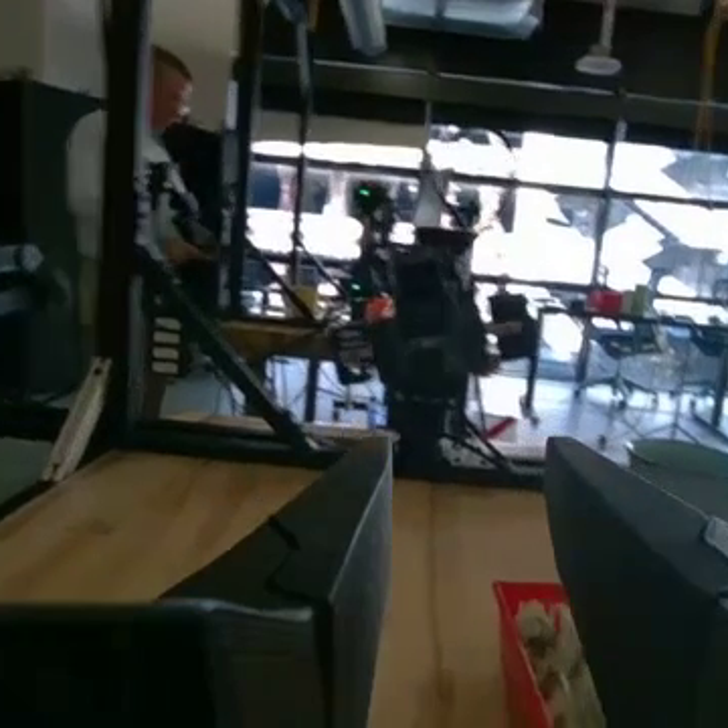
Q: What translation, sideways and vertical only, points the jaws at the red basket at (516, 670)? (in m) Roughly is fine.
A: right: 0.04, down: 0.24
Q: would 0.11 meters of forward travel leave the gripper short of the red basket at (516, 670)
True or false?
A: True
